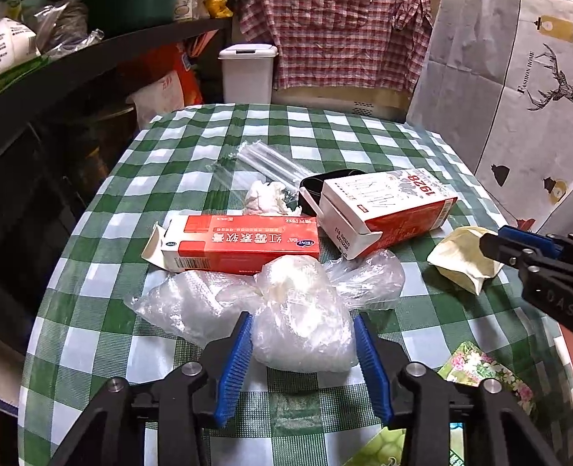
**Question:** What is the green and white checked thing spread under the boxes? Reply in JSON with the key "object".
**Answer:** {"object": "tablecloth"}

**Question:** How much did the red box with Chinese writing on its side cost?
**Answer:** I can't tell what the box cost from what I see.

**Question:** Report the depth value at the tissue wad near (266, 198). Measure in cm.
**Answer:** 19.8 cm.

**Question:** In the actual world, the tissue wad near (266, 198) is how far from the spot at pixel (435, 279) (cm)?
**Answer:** Around 14.7 cm, point to point.

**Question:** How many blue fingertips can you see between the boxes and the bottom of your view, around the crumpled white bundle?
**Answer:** There are two blue fingertips around the bundle.

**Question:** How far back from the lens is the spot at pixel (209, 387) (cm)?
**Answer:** It's 6.7 cm away.

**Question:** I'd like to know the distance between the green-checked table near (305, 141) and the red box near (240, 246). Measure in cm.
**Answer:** About 20.1 cm, straight-line.

